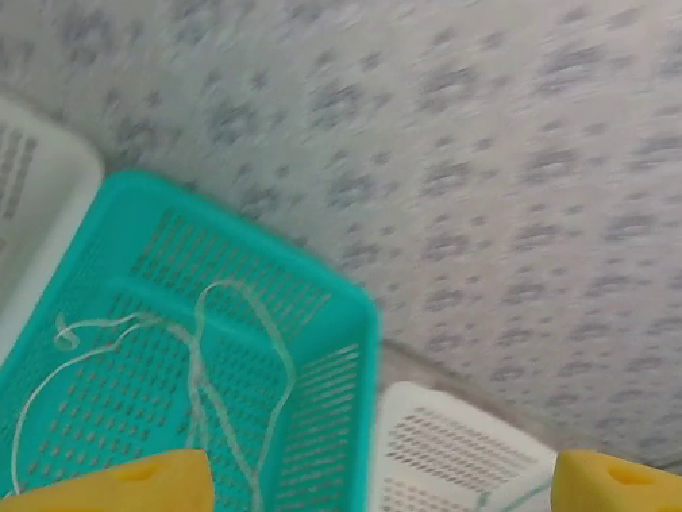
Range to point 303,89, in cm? It's 41.3 cm away.
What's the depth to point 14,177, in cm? That's 42.4 cm.
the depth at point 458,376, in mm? It's about 700 mm away.
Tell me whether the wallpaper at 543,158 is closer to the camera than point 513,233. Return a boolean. True
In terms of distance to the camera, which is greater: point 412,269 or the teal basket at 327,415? That's point 412,269.
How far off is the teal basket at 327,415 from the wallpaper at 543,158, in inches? 11.3 in
